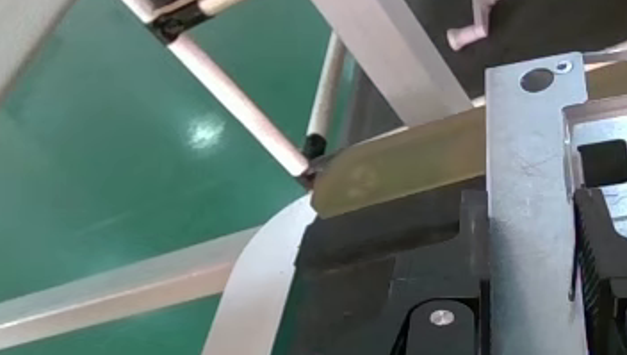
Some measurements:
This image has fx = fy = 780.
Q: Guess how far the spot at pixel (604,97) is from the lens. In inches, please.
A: That's 8.2in.
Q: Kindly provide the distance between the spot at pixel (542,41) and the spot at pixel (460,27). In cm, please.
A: I get 17.1cm.
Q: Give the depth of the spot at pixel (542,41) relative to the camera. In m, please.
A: Looks like 1.042m.
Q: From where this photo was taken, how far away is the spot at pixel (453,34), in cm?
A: Close to 117.0cm.
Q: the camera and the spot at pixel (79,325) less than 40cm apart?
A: no
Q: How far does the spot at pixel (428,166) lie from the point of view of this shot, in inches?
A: That's 12.8in.
